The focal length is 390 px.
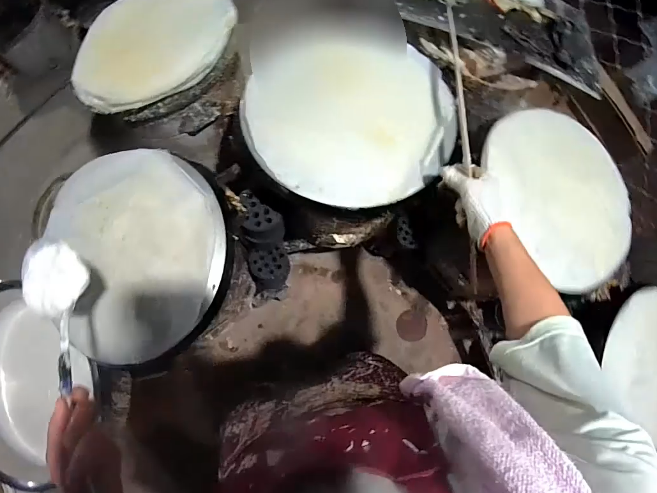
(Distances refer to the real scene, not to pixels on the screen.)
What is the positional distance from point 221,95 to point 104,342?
2.056 feet

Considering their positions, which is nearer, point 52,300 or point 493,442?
point 493,442

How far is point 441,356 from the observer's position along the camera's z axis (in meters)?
1.40

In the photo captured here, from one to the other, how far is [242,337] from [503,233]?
1.07m

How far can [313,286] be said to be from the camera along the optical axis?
53.40 inches

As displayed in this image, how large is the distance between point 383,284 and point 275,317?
0.41m

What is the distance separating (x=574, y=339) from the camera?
35.6 centimetres

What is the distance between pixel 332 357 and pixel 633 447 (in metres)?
1.20

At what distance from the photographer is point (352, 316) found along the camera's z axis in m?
1.40

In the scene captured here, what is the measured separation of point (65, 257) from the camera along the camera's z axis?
0.35 metres

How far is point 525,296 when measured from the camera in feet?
1.41

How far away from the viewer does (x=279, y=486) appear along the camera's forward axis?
0.27 meters

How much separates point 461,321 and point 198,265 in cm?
99.5

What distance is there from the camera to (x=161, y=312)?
604 millimetres

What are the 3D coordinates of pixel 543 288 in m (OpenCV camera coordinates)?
(0.262, 0.042, 0.427)

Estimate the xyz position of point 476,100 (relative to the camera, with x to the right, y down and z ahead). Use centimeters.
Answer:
(35.7, -37.3, 87.8)

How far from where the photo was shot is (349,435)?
30.2 cm

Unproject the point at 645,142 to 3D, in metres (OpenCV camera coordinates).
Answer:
(1.220, -0.479, 1.129)

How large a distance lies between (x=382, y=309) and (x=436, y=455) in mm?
1164
